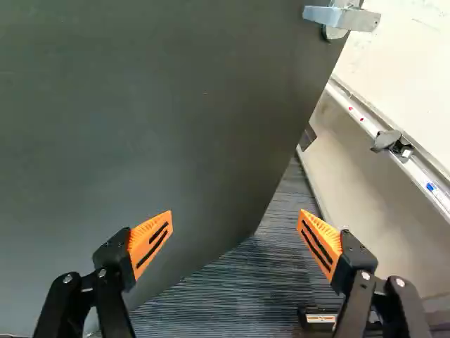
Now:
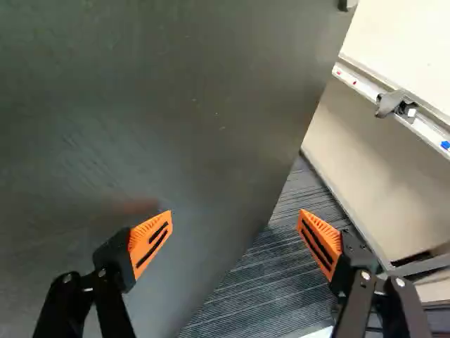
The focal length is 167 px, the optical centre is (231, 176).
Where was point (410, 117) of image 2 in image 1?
[404, 157]
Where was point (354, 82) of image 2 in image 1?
[361, 119]
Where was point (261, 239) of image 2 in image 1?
[244, 246]
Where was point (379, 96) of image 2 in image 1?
[378, 133]
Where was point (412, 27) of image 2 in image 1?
[418, 78]
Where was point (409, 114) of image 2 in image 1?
[404, 154]
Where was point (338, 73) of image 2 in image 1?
[349, 109]
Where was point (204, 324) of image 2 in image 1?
[166, 307]
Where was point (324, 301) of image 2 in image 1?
[289, 324]
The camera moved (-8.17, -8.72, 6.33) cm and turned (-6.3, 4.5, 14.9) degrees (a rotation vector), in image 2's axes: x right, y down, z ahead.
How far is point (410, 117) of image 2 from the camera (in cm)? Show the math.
In image 1: (404, 157)
Lens distortion: too large to triangulate
Estimated depth ≈ 56.0 cm
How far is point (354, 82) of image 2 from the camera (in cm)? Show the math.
In image 1: (361, 119)
Lens distortion: small
With the camera's turn undone = (361, 119) rotated by (6.3, -4.5, -14.9) degrees = (327, 71)
Parallax in x = 327 - 354 = -27 px
Pixels from centre = 327 - 231 = 96 px
Depth = (focal length * move right - pixels from centre * move ahead) / parallax = (167 * (-8.17) - 96 * 6.33) / (-27) = (-1364.39 - 607.68) / (-27) = -1972.07 / (-27) = 73.0 cm
